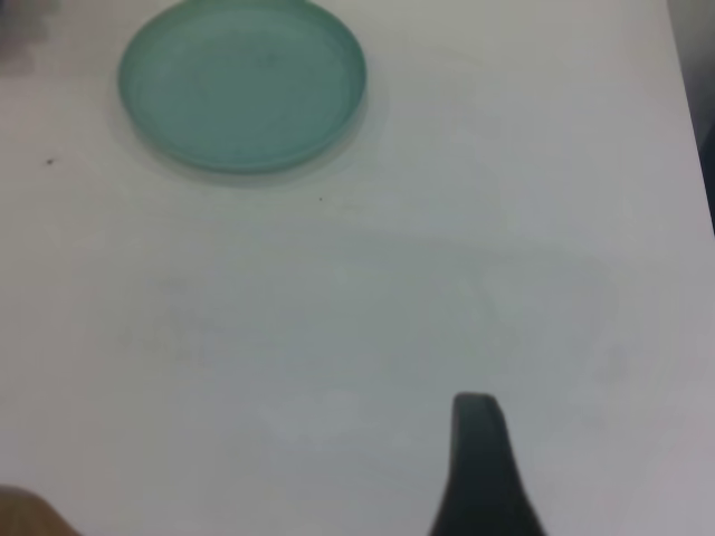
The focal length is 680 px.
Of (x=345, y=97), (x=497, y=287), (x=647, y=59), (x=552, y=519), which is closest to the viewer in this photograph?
(x=552, y=519)

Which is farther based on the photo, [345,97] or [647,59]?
[647,59]

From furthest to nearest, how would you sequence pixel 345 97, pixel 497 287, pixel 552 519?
pixel 345 97
pixel 497 287
pixel 552 519

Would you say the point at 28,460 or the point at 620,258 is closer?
the point at 28,460

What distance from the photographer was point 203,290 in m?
0.484

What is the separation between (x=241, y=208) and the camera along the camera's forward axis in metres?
0.522

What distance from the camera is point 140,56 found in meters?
0.580

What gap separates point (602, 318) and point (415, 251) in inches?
5.56

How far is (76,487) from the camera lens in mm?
413

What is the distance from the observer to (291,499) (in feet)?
1.358

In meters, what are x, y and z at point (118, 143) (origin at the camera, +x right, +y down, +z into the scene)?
(-0.186, -0.105, 0.549)

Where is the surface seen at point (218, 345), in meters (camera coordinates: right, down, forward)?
(-0.091, 0.049, 0.463)

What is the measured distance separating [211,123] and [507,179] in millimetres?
243

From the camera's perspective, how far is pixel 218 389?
448 mm

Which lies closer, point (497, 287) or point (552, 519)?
point (552, 519)

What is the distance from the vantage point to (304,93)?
575 millimetres

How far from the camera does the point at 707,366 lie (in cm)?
47.0

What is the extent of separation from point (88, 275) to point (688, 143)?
489 millimetres

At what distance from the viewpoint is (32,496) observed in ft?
1.346

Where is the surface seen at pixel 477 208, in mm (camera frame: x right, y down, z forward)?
(99, -51, 531)

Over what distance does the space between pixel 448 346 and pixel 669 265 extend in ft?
0.603

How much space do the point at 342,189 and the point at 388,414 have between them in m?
0.187

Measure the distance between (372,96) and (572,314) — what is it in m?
0.250
